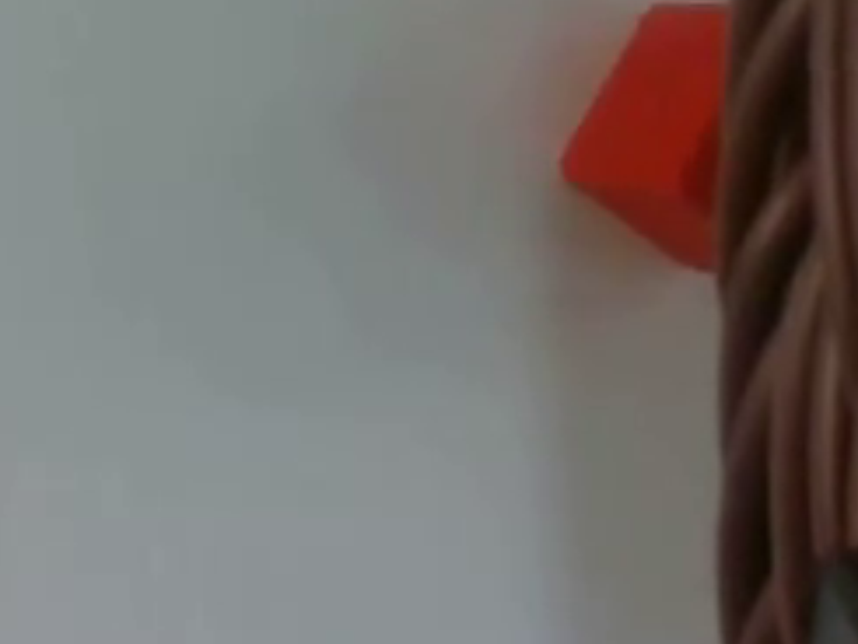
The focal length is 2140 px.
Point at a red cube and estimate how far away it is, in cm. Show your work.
Pixel: (656, 134)
Edge pixels: (639, 236), (650, 13)
Size in the image = √((650 − 639)² + (236 − 13)²) = 223 px
Real size ≈ 3.3 cm
Depth = focal length × real size ÷ size in the image = 2140 × 3.3 ÷ 223 = 31.7 cm
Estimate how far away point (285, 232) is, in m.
0.302
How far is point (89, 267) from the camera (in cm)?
29.1
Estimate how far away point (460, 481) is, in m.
0.313
